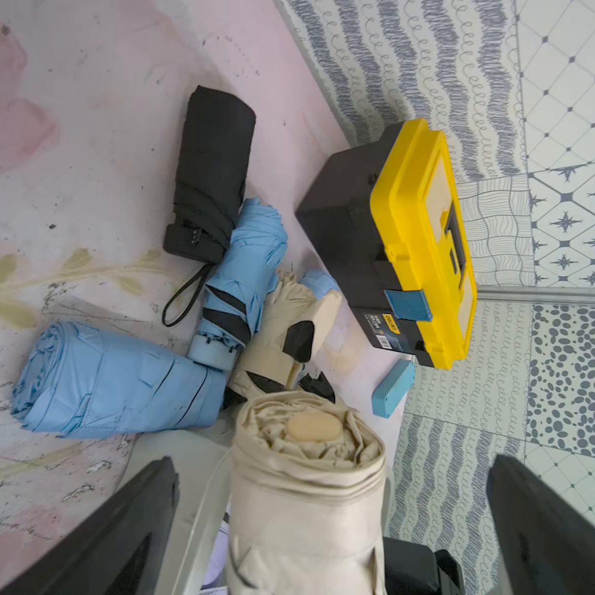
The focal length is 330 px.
pointing at the umbrella: required horizontal and vertical move
A rough figure will do. Spell it out. -> left: one centimetre, down: three centimetres
Need depth of the umbrella from the camera. A rough figure will do. Spell it out. -> twelve centimetres
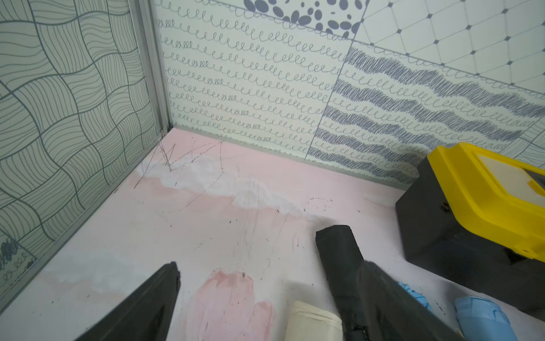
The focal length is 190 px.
Need depth of the black umbrella at 335,250 from the camera. A rough figure will do. Spell it out. -> thirty centimetres
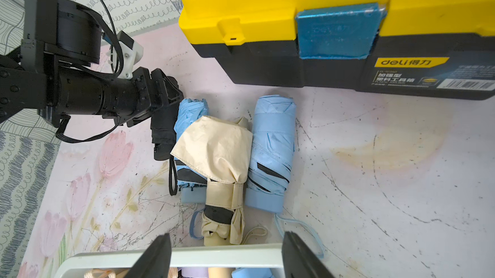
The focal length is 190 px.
Need depth of the yellow-lidded black toolbox at 308,5 from the camera. A rough figure will do. Spell it out. -> seventeen centimetres
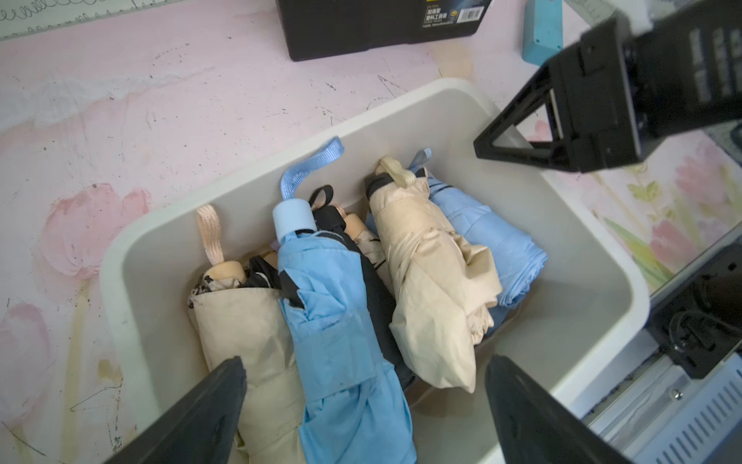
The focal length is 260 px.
Need depth of the light blue folded fabric umbrella at 329,321 from the camera. A rough figure will do. Spell it out. -> fifteen centimetres
